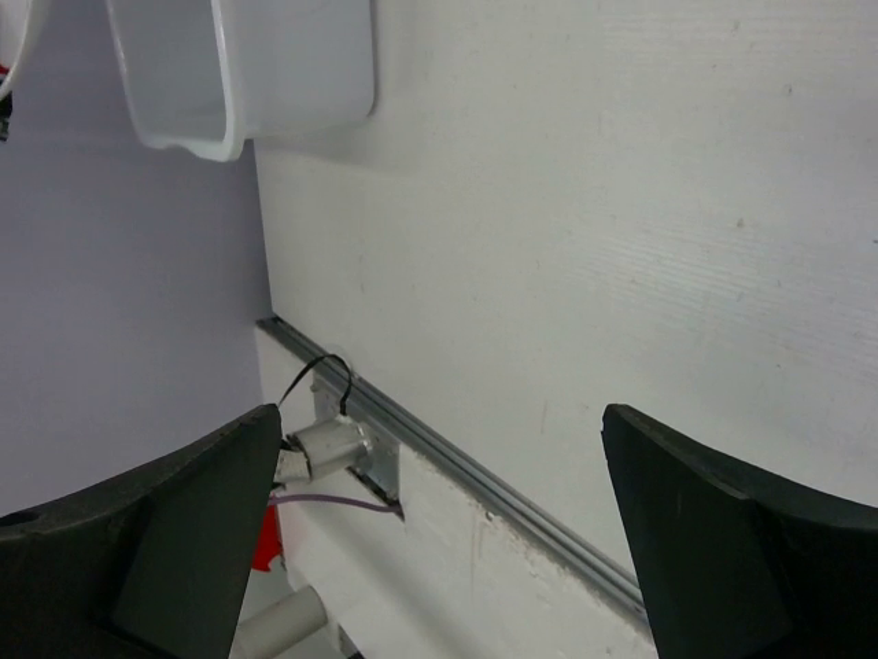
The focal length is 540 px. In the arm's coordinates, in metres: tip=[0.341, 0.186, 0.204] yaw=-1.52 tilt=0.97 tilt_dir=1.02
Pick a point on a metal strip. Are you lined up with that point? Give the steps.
Metal strip: pixel (596, 569)
Where the gripper would land if lowered straight down: (760, 282)
Gap right in the image: about -0.079 m
Gap up in the image: about -0.251 m
Image right, in the arm's axes = (cos(yaw), sin(yaw)) = (cos(-1.52), sin(-1.52)) = (0.051, -0.999)
Image up, in the arm's axes = (-sin(yaw), cos(yaw)) = (0.999, 0.051)
Move = gap right * image right + gap up * image up = -0.079 * (0.051, -0.999) + (-0.251) * (0.999, 0.051) = (-0.255, 0.066) m
Target = tip + move = (0.341, 0.186) + (-0.255, 0.066) = (0.086, 0.252) m
Length of the move = sqrt((-0.255)^2 + 0.066^2) = 0.263 m
Lined up (within 0.02 m)? 0.263 >= 0.02, so no
